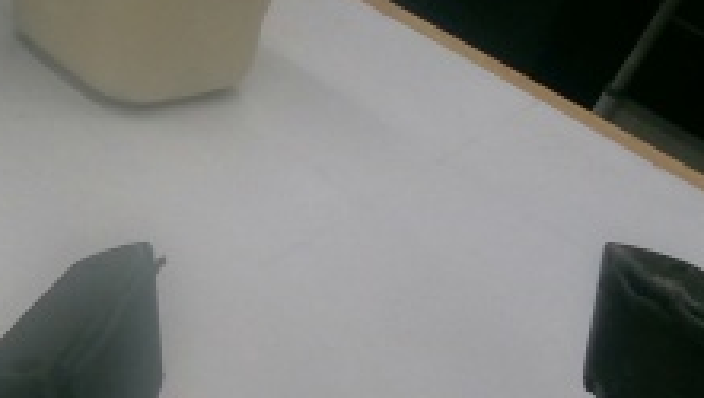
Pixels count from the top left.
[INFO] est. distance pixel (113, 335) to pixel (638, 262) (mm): 67
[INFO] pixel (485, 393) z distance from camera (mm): 205
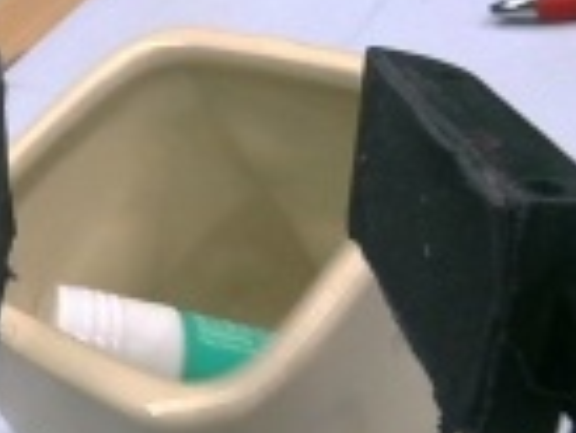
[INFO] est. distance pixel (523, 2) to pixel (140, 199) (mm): 201
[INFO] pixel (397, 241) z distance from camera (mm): 106
